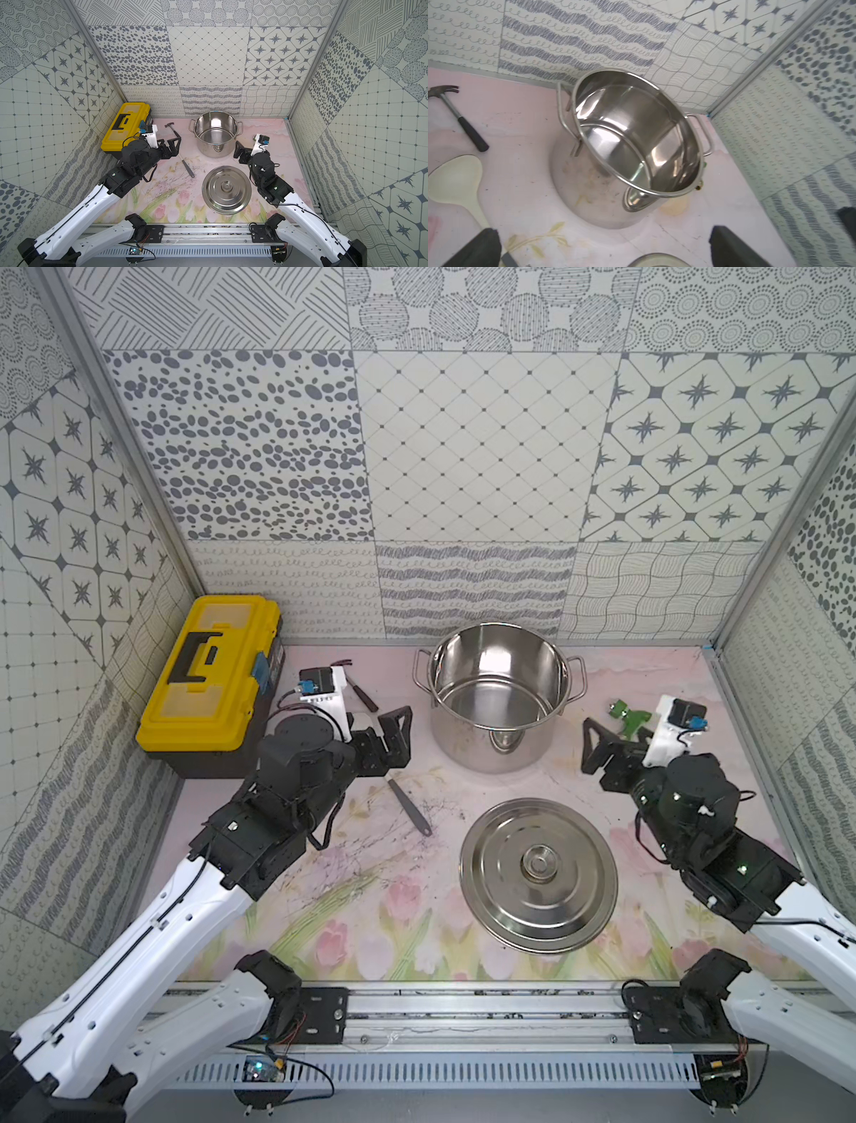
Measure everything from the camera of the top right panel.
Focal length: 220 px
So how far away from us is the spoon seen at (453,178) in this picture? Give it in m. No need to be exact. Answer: ~0.32 m
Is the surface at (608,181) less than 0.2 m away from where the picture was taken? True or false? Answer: False
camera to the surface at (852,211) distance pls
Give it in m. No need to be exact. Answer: ~0.27 m
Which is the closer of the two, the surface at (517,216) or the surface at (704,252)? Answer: The surface at (517,216)
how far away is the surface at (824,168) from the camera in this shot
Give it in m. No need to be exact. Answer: ~0.71 m
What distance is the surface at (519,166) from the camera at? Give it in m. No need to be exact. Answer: ~0.40 m
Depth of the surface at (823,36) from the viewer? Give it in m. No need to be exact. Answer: ~0.72 m
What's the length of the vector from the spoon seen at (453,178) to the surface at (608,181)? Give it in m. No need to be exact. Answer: ~0.26 m
